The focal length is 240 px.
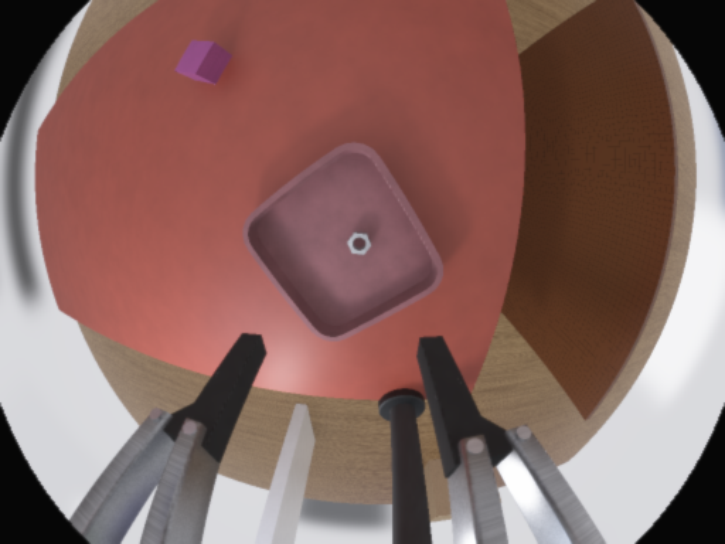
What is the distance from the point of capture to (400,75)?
0.749 feet

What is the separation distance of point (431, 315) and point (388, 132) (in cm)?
25.8

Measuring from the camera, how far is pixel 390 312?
1.002 feet

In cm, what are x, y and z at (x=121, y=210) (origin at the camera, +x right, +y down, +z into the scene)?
(-49.1, -12.5, 29.7)

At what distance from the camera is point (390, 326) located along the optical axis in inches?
13.77

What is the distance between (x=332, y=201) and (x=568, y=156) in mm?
574

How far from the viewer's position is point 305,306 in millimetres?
328

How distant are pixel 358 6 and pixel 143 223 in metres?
0.50

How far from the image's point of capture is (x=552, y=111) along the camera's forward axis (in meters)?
0.38

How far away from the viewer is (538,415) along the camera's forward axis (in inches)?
67.76

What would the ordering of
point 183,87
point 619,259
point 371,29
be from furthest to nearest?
point 619,259 → point 183,87 → point 371,29

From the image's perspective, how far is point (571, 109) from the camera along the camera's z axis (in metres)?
0.32

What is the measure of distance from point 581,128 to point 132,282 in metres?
1.06

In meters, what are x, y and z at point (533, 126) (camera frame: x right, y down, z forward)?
(0.505, -0.429, 0.488)

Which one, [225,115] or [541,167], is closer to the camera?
[225,115]

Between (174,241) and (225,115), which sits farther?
(174,241)

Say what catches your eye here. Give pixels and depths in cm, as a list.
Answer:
- nut [354,247]: 29.9 cm
- tray [322,248]: 30.9 cm
- block [204,61]: 17.8 cm

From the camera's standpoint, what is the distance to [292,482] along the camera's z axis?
1.10 meters
